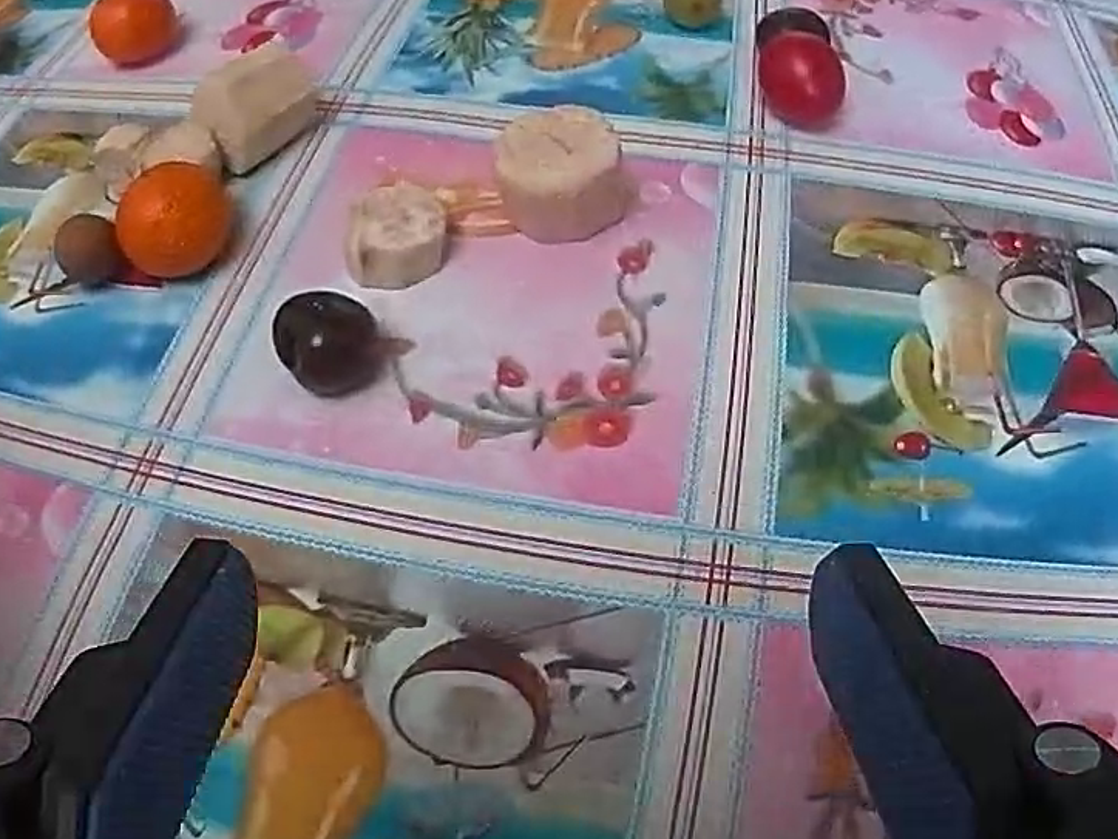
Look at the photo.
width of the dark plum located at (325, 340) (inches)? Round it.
1
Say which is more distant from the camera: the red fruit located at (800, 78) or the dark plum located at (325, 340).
red fruit
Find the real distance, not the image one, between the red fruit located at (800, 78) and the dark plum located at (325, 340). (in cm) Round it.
17
